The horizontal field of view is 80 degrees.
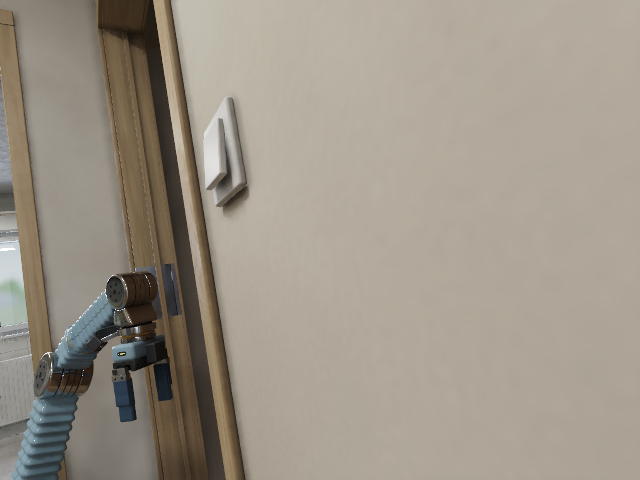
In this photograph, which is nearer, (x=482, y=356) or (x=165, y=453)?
(x=482, y=356)

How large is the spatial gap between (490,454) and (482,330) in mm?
48

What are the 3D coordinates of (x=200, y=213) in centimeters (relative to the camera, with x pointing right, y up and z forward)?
(-14.0, 3.1, 44.8)

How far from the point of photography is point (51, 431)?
0.826 m

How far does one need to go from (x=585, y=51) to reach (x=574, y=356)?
0.088 meters

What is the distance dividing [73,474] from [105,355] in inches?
13.56

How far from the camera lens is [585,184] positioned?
10.8cm

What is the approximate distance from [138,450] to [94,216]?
78.2cm

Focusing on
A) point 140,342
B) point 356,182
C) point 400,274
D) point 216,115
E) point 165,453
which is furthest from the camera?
point 165,453

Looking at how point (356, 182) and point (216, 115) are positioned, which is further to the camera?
point (216, 115)

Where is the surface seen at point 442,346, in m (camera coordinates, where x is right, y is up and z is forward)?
(0.051, -0.045, 0.160)

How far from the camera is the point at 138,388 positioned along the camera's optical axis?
1.264 meters

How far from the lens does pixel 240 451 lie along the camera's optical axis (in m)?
0.427

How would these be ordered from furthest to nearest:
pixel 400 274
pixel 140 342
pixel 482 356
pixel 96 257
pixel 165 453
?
1. pixel 96 257
2. pixel 165 453
3. pixel 140 342
4. pixel 400 274
5. pixel 482 356

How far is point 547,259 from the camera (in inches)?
4.70

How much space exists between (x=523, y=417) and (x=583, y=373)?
29mm

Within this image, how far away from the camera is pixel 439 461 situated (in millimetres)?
168

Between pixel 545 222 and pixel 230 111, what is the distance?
0.904 ft

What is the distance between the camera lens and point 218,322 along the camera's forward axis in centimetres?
43.7

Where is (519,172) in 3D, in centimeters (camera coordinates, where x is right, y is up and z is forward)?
(6.5, 2.2, 12.4)

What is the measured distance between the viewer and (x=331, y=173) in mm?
216

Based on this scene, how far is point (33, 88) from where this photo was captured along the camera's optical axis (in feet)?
4.127
